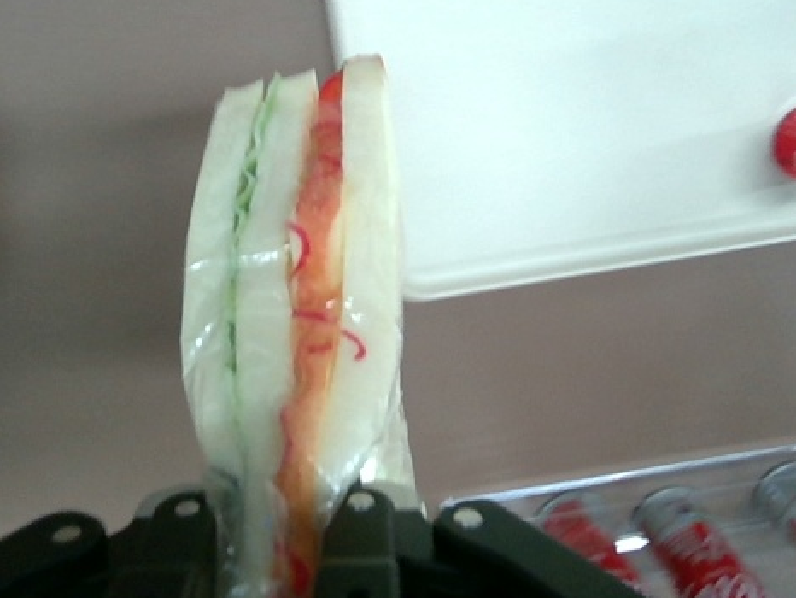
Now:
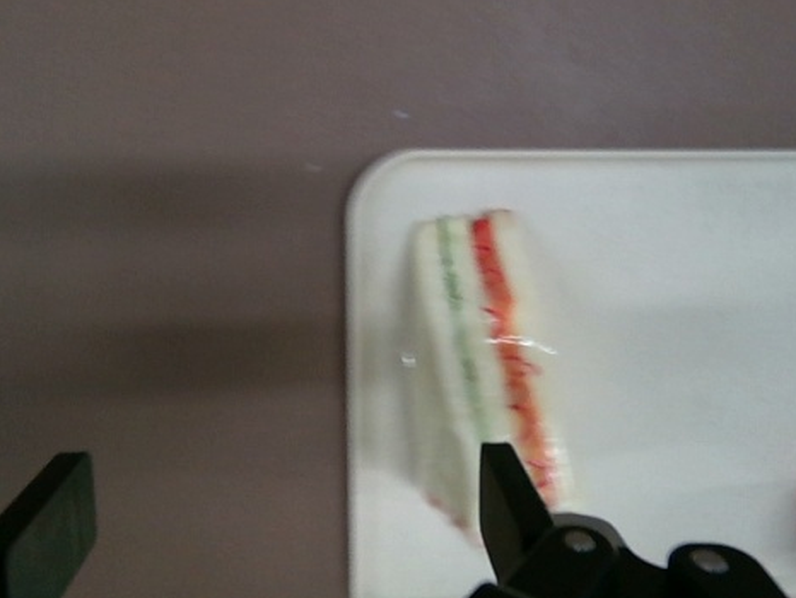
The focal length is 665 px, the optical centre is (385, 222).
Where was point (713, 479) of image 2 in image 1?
[680, 130]
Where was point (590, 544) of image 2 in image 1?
on the gripper
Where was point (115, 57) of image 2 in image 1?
out of view
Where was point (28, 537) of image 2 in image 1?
on the gripper
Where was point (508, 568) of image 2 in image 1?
on the gripper
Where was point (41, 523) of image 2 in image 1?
on the gripper
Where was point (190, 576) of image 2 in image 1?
hidden
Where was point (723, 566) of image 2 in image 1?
on the gripper
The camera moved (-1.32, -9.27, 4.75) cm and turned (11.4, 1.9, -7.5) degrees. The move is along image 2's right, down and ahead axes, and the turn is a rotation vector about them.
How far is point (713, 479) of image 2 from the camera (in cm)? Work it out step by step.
Match in image 1: (680, 130)
Lens distortion: small
With the camera's turn undone = (680, 130) rotated by (-11.4, -1.9, 7.5) degrees = (654, 300)
Disparity in y = 300 - 479 = -179 px
Pixels from centre = 300 - 222 = 78 px
Depth = (focal length · move down - pixels from centre · move ahead) / disparity = (665 · (-9.27) - 78 · 4.75) / (-179) = (-6164.55 - 370.5) / (-179) = -6535.05 / (-179) = 36.5 cm
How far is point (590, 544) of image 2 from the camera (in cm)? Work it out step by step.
Match in image 1: it moves with the camera, so can't triangulate
Depth by eye ≈ 10.3 cm
